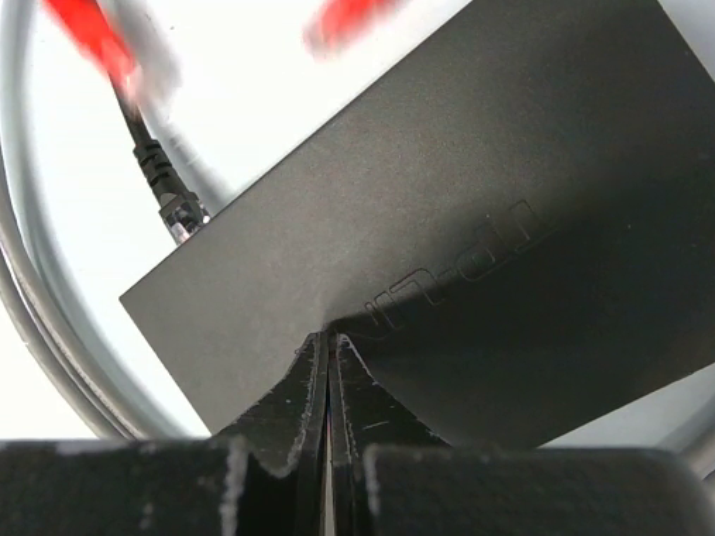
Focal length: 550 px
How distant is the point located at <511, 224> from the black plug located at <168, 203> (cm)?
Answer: 9.8 cm.
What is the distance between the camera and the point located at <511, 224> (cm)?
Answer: 12.7 cm.
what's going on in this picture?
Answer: a dark gripper is over a flat black object with a faint raised logo, lying on a white surface with a black cable connector next to it, grey tubing or cable at the left and blurry red things at the top.
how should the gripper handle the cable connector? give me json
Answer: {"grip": "hold the connector by its body", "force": "gentle", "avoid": "yanking or sharply bending the cable"}
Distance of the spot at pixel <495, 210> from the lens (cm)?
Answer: 12.7 cm.
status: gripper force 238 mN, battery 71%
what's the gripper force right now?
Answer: the gripper force is 238 mN.
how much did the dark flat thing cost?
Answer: can't tell from a photo
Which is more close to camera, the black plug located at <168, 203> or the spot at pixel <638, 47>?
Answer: The spot at pixel <638, 47>.
